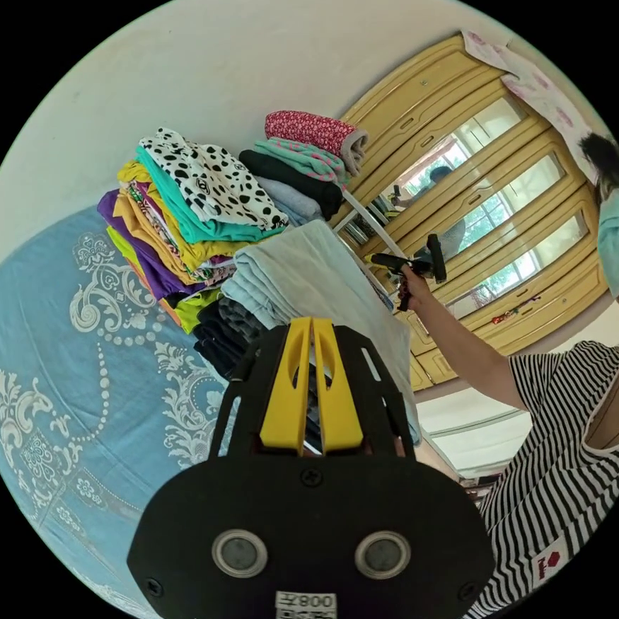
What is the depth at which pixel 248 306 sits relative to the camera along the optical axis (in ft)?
1.30

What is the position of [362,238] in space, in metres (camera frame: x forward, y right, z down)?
(1.878, 0.522, -0.709)

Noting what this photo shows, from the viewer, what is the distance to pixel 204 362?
0.65 m

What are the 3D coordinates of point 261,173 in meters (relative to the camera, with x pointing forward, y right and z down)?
(0.916, -0.258, -0.730)

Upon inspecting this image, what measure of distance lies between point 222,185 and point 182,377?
0.68 meters

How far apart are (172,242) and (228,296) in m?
0.31

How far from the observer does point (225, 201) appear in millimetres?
551

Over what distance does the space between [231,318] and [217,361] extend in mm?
197

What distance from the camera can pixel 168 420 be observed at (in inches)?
19.09

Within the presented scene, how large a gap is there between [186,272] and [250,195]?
1.403ft

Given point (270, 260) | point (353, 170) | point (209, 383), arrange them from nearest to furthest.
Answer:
point (270, 260), point (209, 383), point (353, 170)

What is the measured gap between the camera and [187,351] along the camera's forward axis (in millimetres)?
627

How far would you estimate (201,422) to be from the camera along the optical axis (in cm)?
54.6

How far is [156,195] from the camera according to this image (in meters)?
0.46

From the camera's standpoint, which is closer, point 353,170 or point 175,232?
point 175,232

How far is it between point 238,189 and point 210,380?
73.6 cm

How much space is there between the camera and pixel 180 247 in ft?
1.53

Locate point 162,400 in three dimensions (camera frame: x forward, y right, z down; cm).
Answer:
(50.2, -48.5, 28.7)

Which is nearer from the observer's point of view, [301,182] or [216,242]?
[216,242]

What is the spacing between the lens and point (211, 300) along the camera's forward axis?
26.87 inches

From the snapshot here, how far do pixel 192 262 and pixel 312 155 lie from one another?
2.627ft

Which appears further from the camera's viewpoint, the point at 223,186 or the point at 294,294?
the point at 223,186

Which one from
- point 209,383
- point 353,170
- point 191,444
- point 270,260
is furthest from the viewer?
point 353,170
